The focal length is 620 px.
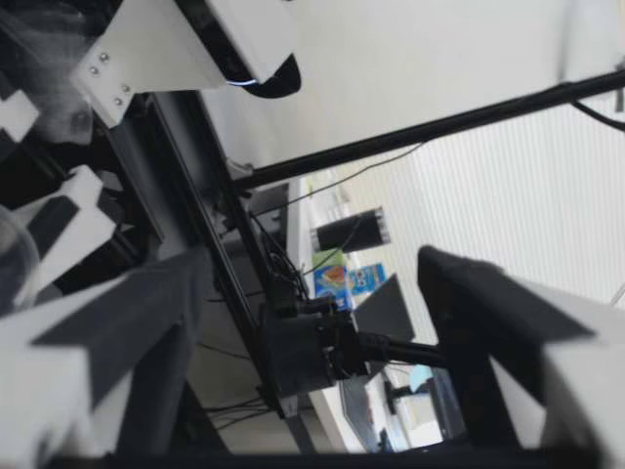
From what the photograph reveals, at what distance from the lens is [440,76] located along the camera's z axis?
0.850 metres

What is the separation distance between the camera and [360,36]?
0.813 meters

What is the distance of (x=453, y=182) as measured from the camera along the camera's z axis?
1427 mm

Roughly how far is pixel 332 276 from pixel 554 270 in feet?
2.078

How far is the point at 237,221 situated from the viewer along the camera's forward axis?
822 mm

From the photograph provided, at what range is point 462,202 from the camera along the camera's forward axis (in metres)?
1.456

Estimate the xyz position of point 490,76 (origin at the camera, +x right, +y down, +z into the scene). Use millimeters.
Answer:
(218, -212, 856)

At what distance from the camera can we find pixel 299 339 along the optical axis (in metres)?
0.654

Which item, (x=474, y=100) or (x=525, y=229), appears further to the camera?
(x=525, y=229)

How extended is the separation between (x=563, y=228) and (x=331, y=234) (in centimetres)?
58.4

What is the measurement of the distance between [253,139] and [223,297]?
0.862ft

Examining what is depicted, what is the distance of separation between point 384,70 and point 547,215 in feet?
2.620

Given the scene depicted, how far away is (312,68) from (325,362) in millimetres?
395

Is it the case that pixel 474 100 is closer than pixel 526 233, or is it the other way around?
pixel 474 100

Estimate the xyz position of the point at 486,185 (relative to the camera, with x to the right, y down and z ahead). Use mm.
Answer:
(356, -106, 1434)

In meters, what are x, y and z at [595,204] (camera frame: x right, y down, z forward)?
(0.620, -0.062, 1.468)

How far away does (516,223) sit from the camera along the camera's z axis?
4.881 ft

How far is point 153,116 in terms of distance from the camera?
1.928ft

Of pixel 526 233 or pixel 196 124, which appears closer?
pixel 196 124

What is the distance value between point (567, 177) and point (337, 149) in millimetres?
822

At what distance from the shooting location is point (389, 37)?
0.820 metres
